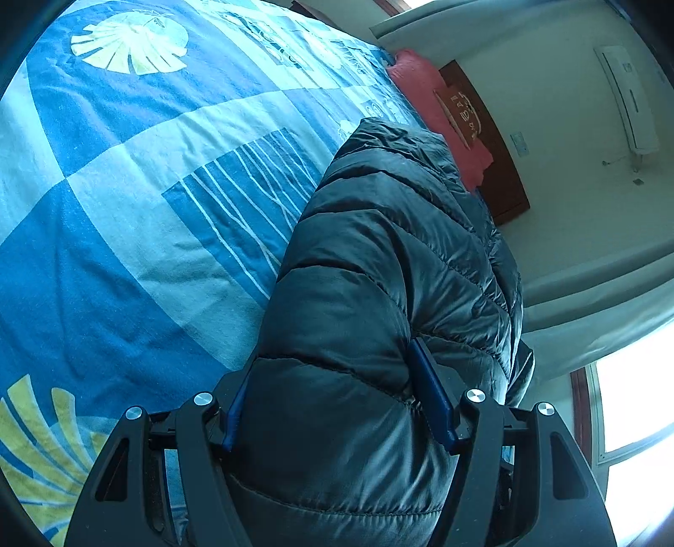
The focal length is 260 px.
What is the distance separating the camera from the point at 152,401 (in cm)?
8.3

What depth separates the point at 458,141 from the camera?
3.488 ft

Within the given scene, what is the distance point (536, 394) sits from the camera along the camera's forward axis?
677 millimetres

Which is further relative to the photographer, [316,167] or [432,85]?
[432,85]

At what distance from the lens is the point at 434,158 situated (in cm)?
18.8

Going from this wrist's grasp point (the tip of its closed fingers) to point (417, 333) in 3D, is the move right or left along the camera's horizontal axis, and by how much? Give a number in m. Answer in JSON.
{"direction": "right", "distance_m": 0.036}

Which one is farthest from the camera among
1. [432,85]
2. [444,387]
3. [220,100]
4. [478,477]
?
[432,85]

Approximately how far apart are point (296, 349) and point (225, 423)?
0.036 meters

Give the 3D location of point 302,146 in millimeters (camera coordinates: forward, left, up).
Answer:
(217, 35, 126)

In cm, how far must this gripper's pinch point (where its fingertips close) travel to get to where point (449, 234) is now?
9.1

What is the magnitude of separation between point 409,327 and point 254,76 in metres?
0.266

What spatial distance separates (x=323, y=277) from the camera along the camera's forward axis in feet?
0.340

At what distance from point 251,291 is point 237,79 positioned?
0.652ft

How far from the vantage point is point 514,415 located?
65mm

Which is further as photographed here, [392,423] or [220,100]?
[220,100]

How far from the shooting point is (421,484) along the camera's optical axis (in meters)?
0.075

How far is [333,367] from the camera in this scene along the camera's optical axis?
0.282 feet

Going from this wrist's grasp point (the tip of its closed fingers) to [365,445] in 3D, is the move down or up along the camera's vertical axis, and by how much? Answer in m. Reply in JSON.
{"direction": "down", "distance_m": 0.020}

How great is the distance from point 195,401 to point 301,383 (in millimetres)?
37

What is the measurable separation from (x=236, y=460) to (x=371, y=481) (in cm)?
4.6

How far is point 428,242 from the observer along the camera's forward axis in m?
0.131

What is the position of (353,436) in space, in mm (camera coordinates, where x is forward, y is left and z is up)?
(74, -4, -51)

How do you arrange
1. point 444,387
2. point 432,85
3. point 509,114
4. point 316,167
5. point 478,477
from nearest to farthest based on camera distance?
1. point 478,477
2. point 444,387
3. point 316,167
4. point 432,85
5. point 509,114

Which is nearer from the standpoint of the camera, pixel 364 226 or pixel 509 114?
pixel 364 226

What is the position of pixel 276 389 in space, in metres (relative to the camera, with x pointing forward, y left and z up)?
(0.080, 0.021, -0.036)

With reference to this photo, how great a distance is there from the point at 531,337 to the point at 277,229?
0.943 m

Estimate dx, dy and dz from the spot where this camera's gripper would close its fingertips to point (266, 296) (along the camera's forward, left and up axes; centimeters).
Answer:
(1.8, 4.3, 2.6)
